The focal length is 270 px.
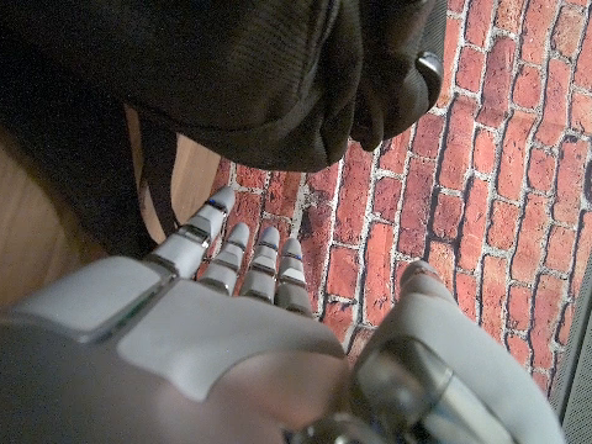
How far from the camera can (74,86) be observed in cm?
12.9

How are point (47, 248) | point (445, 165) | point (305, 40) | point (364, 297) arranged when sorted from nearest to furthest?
1. point (305, 40)
2. point (47, 248)
3. point (364, 297)
4. point (445, 165)

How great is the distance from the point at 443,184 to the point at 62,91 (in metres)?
0.608

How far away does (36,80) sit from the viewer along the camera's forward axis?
113mm

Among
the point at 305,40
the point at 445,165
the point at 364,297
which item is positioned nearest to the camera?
the point at 305,40

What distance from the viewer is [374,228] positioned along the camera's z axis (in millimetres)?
538

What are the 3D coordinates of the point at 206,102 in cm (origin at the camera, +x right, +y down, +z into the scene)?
(-2.6, -3.1, 7.9)

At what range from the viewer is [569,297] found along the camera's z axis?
1.961 feet

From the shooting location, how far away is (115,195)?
0.177 meters

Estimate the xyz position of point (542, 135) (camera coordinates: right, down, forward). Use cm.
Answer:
(53.3, -17.3, 60.6)

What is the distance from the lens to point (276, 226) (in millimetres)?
509

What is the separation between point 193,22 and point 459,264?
632 mm

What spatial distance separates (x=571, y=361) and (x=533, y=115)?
1.135 meters

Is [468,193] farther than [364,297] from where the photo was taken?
Yes

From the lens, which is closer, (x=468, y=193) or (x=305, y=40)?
(x=305, y=40)

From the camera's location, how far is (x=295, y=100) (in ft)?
0.307

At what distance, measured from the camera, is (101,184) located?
163 mm

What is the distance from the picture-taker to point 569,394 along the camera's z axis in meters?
1.117

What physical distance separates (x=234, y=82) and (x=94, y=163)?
0.415 ft

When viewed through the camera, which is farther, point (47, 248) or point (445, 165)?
point (445, 165)

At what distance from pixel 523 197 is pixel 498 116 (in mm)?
170

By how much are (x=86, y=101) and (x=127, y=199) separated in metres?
0.068

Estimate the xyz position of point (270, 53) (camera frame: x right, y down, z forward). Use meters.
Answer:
(-0.006, -0.038, 0.069)
